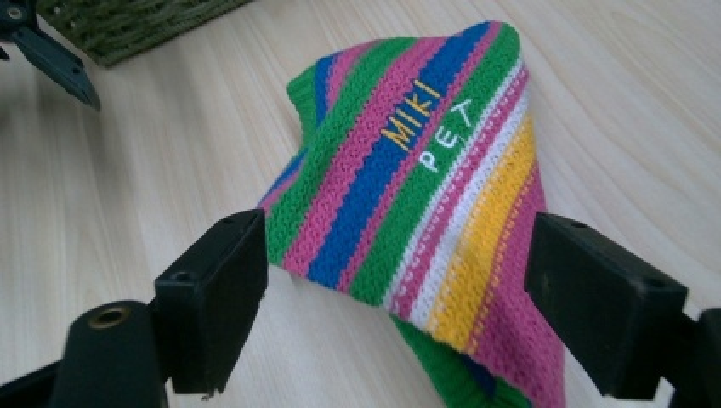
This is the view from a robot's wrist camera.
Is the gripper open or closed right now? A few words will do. Open, with jaws apart
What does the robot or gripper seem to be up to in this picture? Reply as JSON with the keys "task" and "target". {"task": "apparently reaching to pick something up", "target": "striped knitted item"}
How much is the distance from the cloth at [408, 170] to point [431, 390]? ~10 centimetres
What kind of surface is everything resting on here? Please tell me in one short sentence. Everything is resting on a pale surface with a light wood grain.
